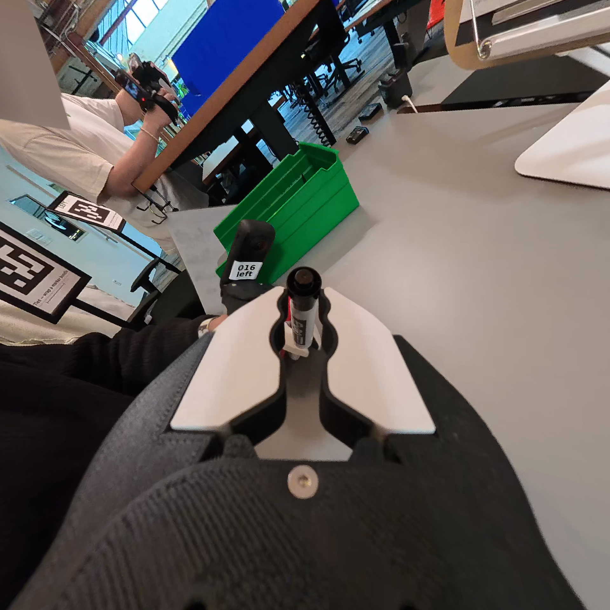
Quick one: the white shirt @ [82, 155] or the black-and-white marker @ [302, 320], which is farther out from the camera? The white shirt
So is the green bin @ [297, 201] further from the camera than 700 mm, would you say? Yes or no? No
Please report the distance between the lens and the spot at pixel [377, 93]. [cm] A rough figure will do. About 283 cm
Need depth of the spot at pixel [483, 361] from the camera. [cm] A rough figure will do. About 22 cm
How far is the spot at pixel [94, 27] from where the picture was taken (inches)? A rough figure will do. About 167 in
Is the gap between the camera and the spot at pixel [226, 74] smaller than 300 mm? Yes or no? No
